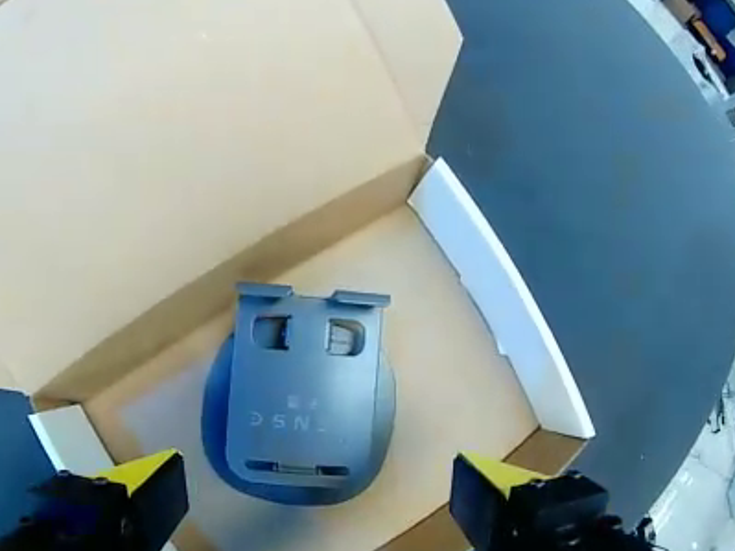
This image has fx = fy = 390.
The grey-blue metal phone stand at (x=301, y=402): how wide?
=> About 0.083 meters.
distance from camera to the grey-blue metal phone stand at (x=301, y=402)?
=> About 0.143 meters.
